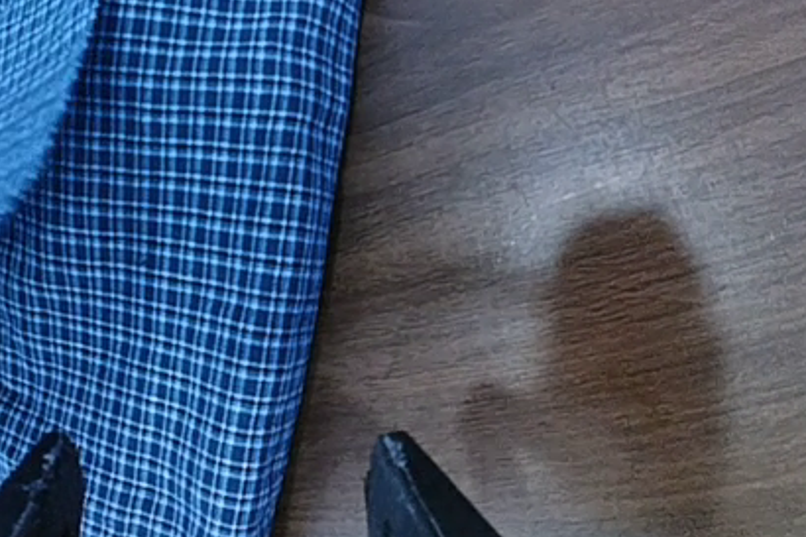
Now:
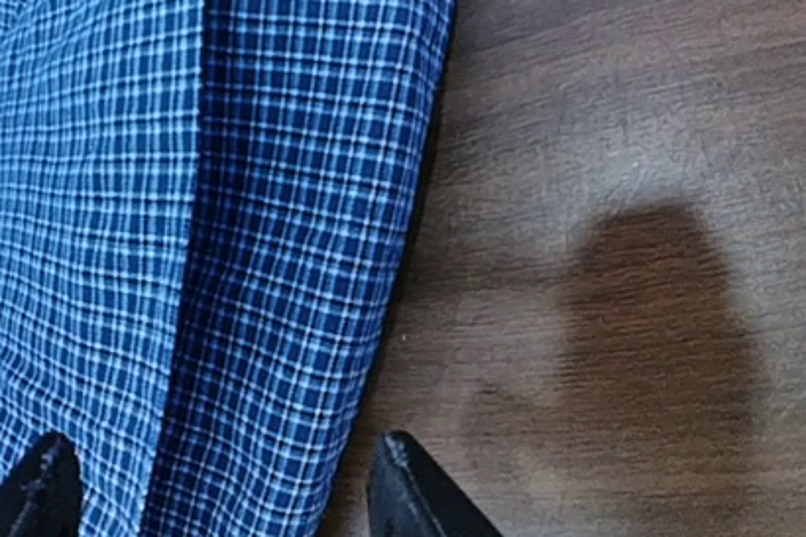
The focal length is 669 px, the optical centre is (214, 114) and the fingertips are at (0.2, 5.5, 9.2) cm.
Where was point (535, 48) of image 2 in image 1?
[430, 120]
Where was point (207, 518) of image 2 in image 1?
out of view
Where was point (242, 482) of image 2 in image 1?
[190, 504]
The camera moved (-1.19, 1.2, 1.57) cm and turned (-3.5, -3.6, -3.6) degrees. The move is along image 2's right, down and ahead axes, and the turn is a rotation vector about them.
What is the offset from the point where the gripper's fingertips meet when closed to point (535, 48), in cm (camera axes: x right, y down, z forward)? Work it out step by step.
Same point in image 1: (430, 120)
Lens distortion: too large to triangulate
Depth by eye ≈ 15.4 cm
Right of the camera ≈ 8.1 cm
Down from the camera ≈ -1.7 cm
Offset = (right, down, depth) − fingertips = (8.1, -1.7, 15.4) − (0.2, 5.5, 9.2) = (7.9, -7.2, 6.2) cm
Would closing now pinch that exact spot? no
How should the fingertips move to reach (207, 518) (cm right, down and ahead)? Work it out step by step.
Same point in image 1: out of view, so can't triangulate
Depth by eye ≈ 15.6 cm
Right of the camera ≈ -0.2 cm
Down from the camera ≈ 10.8 cm
Offset = (right, down, depth) − fingertips = (-0.2, 10.8, 15.6) − (0.2, 5.5, 9.2) = (-0.4, 5.3, 6.4) cm
Would closing now pinch that exact spot? no
